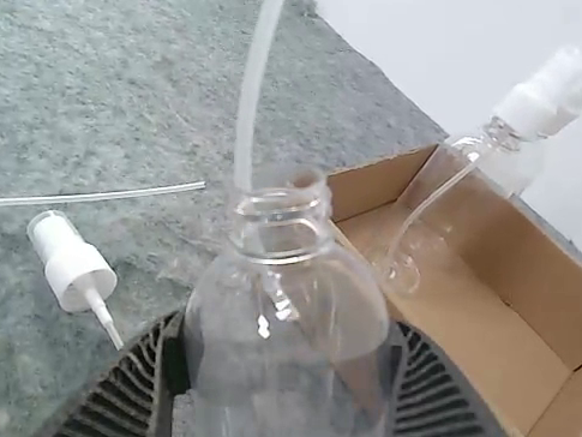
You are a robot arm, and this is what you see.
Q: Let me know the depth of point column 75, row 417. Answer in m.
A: 0.093 m
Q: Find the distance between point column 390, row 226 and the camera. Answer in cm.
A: 33.7 cm
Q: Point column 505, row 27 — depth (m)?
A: 0.440 m
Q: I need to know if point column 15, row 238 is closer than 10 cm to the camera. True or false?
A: False
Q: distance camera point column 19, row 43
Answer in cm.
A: 30.7 cm
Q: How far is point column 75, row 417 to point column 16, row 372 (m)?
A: 0.113 m
